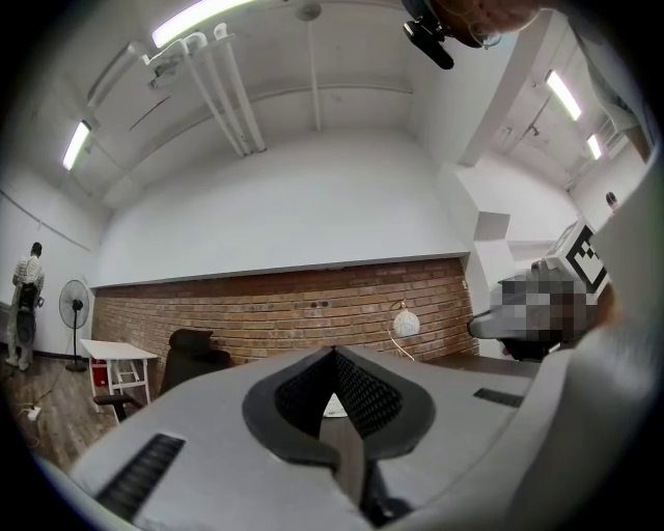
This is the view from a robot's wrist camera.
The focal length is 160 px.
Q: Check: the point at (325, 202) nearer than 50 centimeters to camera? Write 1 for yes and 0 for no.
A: 0
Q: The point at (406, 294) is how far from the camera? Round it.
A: about 99 centimeters
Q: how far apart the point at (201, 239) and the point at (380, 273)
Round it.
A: about 141 centimeters
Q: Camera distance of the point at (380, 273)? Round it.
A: about 104 centimeters
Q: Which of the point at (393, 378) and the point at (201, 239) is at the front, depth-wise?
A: the point at (393, 378)
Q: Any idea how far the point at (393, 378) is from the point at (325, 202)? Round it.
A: about 116 centimeters
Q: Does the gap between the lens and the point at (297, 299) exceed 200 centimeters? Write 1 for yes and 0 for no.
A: 0
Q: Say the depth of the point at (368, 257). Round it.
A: about 93 centimeters
